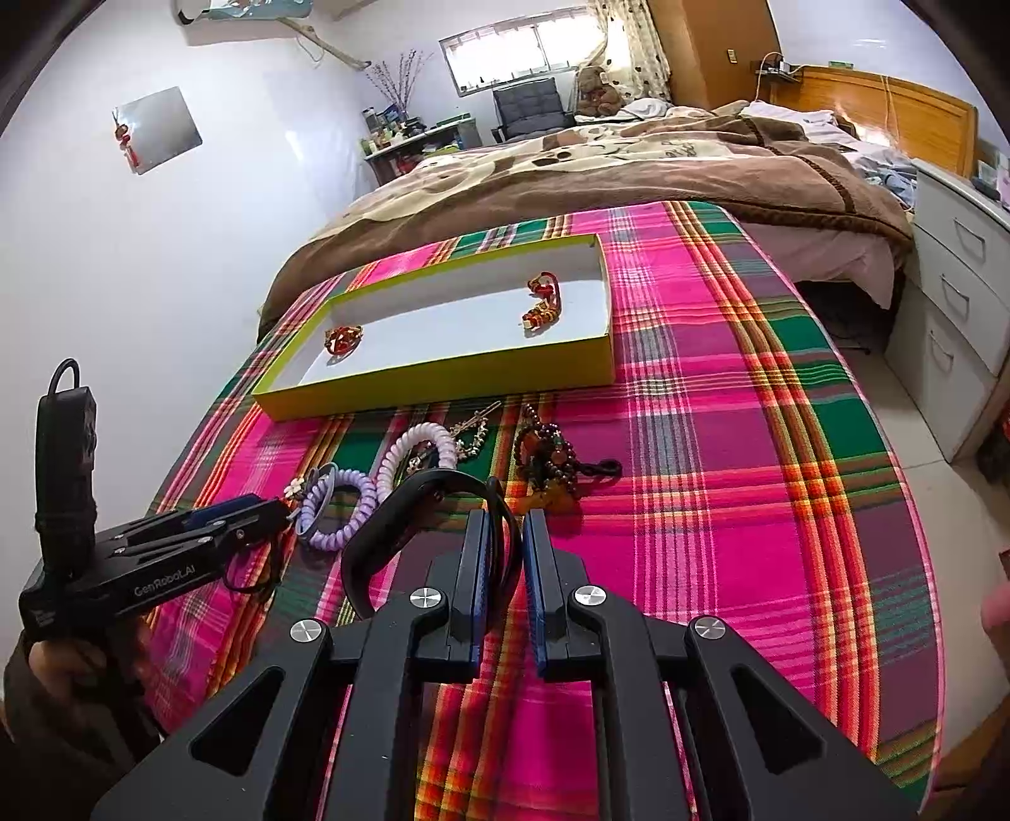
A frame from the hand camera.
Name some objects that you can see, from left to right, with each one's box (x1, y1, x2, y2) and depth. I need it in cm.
- yellow-green box: [253, 234, 615, 421], 29.9 cm
- brown blanket: [260, 113, 912, 338], 55.5 cm
- purple coil hair tie: [295, 462, 378, 552], 21.3 cm
- white coil hair tie: [376, 422, 458, 503], 19.3 cm
- black chair: [492, 77, 576, 143], 202.7 cm
- dark beaded bracelet: [513, 404, 622, 496], 16.8 cm
- red beaded bracelet: [522, 272, 562, 332], 28.6 cm

